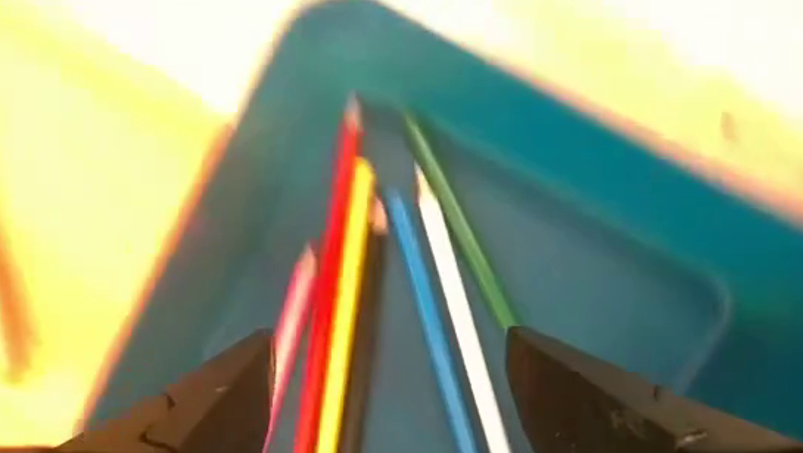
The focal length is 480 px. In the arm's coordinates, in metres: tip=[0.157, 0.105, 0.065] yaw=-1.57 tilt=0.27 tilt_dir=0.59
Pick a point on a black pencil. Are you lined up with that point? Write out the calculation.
Black pencil: pixel (367, 320)
Where the gripper would land: (403, 280)
Gap right in the picture ≈ -0.015 m
Gap up in the picture ≈ -0.017 m
Picture right, in the arm's axes = (cos(yaw), sin(yaw)) = (cos(-1.57), sin(-1.57)) = (0.001, -1.000)
Picture up, in the arm's axes = (-sin(yaw), cos(yaw)) = (1.000, 0.001)
Move = gap right × picture right + gap up × picture up = -0.015 × (0.001, -1.000) + (-0.017) × (1.000, 0.001) = (-0.017, 0.015) m
New position = tip + move = (0.157, 0.105) + (-0.017, 0.015) = (0.140, 0.120) m
Distance to move = √((-0.017)² + 0.015²) = 0.023 m
Lined up (within 0.02 m)? 0.023 ≥ 0.02, so no
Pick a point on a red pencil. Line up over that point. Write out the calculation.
Red pencil: pixel (324, 289)
Where the gripper would land: (403, 280)
Gap right in the picture ≈ -0.032 m
Gap up in the picture ≈ -0.004 m
Picture right, in the arm's axes = (cos(yaw), sin(yaw)) = (cos(-1.57), sin(-1.57)) = (0.001, -1.000)
Picture up, in the arm's axes = (-sin(yaw), cos(yaw)) = (1.000, 0.001)
Move = gap right × picture right + gap up × picture up = -0.032 × (0.001, -1.000) + (-0.004) × (1.000, 0.001) = (-0.004, 0.032) m
New position = tip + move = (0.157, 0.105) + (-0.004, 0.032) = (0.153, 0.137) m
Distance to move = √((-0.004)² + 0.032²) = 0.032 m
Lined up before the move (within 0.02 m)? 0.032 ≥ 0.02, so no
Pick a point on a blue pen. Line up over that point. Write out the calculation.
Blue pen: pixel (404, 229)
Where the gripper would land: (403, 280)
Gap right in the picture ≈ 0.000 m
Gap up in the picture ≈ 0.021 m
Picture right, in the arm's axes = (cos(yaw), sin(yaw)) = (cos(-1.57), sin(-1.57)) = (0.001, -1.000)
Picture up, in the arm's axes = (-sin(yaw), cos(yaw)) = (1.000, 0.001)
Move = gap right × picture right + gap up × picture up = 0.000 × (0.001, -1.000) + 0.021 × (1.000, 0.001) = (0.021, 0.000) m
New position = tip + move = (0.157, 0.105) + (0.021, 0.000) = (0.178, 0.105) m
Distance to move = √(0.021² + 0.000²) = 0.021 m
Lined up before the move (within 0.02 m)? 0.021 ≥ 0.02, so no
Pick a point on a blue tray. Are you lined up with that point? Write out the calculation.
Blue tray: pixel (653, 272)
Where the gripper would land: (403, 280)
Gap right in the picture ≈ 0.093 m
Gap up in the picture ≈ 0.006 m
Picture right, in the arm's axes = (cos(yaw), sin(yaw)) = (cos(-1.57), sin(-1.57)) = (0.001, -1.000)
Picture up, in the arm's axes = (-sin(yaw), cos(yaw)) = (1.000, 0.001)
Move = gap right × picture right + gap up × picture up = 0.093 × (0.001, -1.000) + 0.006 × (1.000, 0.001) = (0.006, -0.093) m
New position = tip + move = (0.157, 0.105) + (0.006, -0.093) = (0.163, 0.012) m
Distance to move = √(0.006² + (-0.093)²) = 0.093 m
Lined up (within 0.02 m)? 0.093 ≥ 0.02, so no
